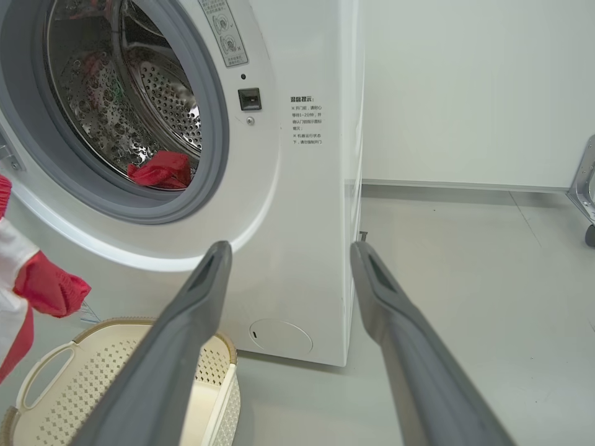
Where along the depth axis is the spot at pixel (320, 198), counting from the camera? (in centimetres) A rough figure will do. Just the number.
34
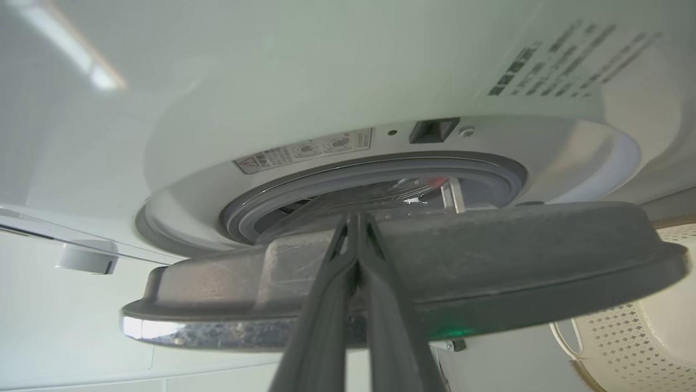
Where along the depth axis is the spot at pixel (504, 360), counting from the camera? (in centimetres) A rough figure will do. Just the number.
70
